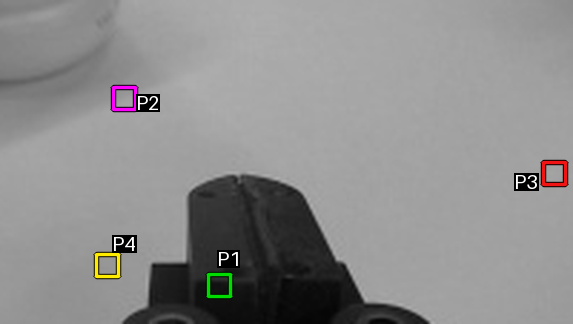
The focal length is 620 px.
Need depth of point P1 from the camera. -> Roughly 7.8 cm from the viewpoint.
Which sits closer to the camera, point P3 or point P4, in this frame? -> It looks like point P4 is nearer.
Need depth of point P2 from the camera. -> About 25.6 cm from the camera.
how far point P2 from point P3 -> 18.7 cm or so.
